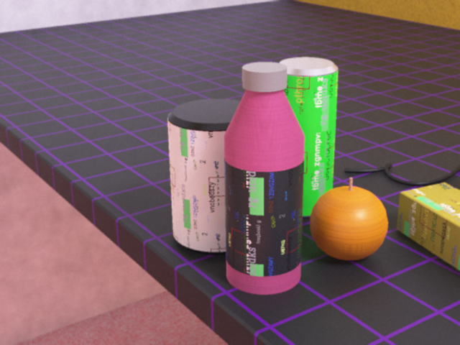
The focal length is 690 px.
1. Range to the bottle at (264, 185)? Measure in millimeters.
464 mm
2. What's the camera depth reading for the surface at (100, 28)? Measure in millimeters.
1485 mm
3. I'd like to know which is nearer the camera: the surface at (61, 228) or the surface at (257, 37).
the surface at (257, 37)
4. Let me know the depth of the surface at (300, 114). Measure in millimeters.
570 mm
